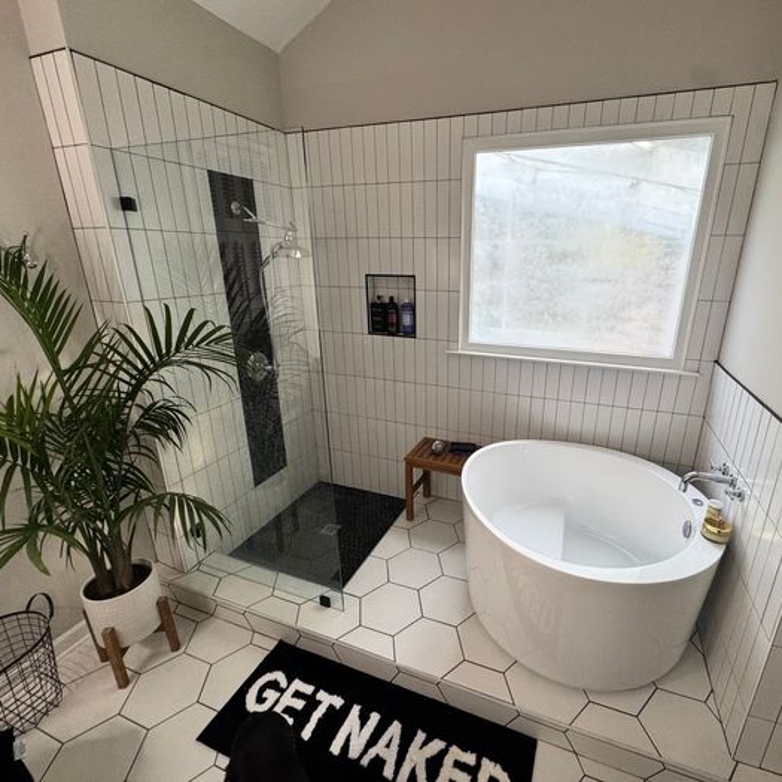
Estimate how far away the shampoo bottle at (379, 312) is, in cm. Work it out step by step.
Edge pixels: (377, 294), (378, 334)
Real size: about 23.5 cm
Apparent size = sqrt((378 - 377)^2 + (334 - 294)^2) = 40 px
Focal length: about 410 px
Distance from the camera = focal length * real size / apparent size = 410 * 23.5 / 40 = 240.9 cm
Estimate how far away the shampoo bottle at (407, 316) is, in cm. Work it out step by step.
Edge pixels: (407, 300), (407, 337)
Real size: about 21.0 cm
Apparent size = 337 - 300 = 37 px
Distance from the camera = focal length * real size / apparent size = 410 * 21.0 / 37 = 232.7 cm
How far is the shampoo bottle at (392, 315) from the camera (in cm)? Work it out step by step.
Edge pixels: (392, 295), (393, 335)
Real size: about 22.9 cm
Apparent size = sqrt((393 - 392)^2 + (335 - 295)^2) = 40 px
Distance from the camera = focal length * real size / apparent size = 410 * 22.9 / 40 = 234.7 cm
